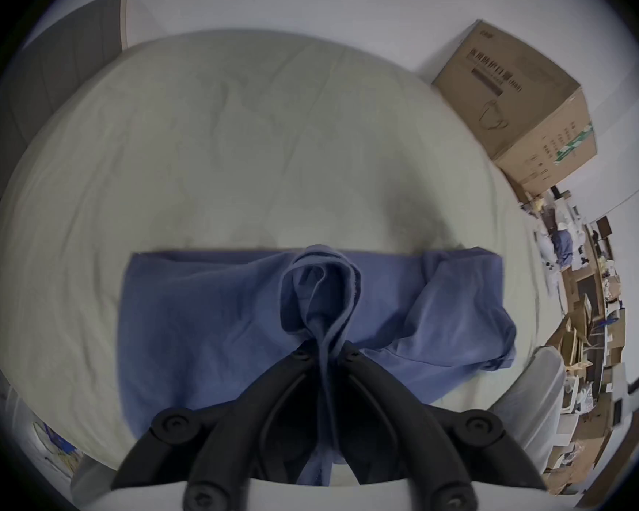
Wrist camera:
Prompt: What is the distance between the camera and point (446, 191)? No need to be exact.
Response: 304 millimetres

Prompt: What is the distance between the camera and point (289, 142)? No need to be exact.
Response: 237 millimetres

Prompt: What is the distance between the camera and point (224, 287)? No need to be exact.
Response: 154 millimetres

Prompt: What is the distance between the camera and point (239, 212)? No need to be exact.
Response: 188 millimetres

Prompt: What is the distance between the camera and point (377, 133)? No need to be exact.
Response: 302 millimetres

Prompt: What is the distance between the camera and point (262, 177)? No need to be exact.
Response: 208 millimetres

